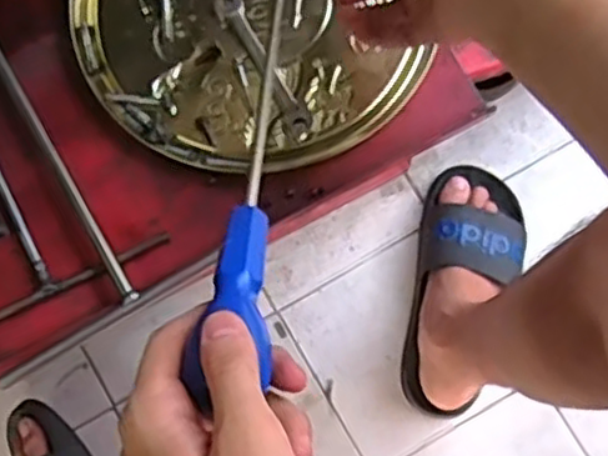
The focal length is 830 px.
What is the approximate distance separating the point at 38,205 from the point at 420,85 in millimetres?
282

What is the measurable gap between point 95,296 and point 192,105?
0.494 feet

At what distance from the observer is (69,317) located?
558mm

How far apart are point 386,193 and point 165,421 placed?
65.6 cm

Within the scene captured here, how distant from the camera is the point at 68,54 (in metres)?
0.618

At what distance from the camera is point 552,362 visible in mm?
511

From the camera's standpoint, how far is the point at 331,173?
0.592 m

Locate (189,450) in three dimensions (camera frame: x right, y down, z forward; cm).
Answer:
(-3.9, 7.6, 27.7)

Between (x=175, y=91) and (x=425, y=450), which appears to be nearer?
(x=175, y=91)

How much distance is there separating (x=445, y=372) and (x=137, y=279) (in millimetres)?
341

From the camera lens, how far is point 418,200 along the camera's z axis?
3.003 feet

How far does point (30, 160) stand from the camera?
1.950ft

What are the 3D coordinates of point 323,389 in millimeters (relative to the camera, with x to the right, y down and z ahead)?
(21, 171, 869)

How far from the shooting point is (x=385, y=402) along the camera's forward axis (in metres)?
0.860

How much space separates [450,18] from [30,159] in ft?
1.031

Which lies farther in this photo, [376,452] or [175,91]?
[376,452]

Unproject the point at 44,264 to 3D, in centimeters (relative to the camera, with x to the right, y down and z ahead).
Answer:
(-17.9, 2.5, 56.9)

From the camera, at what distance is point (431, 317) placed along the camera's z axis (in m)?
0.789

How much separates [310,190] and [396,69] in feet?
0.352

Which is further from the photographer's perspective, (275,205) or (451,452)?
(451,452)

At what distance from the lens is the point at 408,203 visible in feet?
3.004
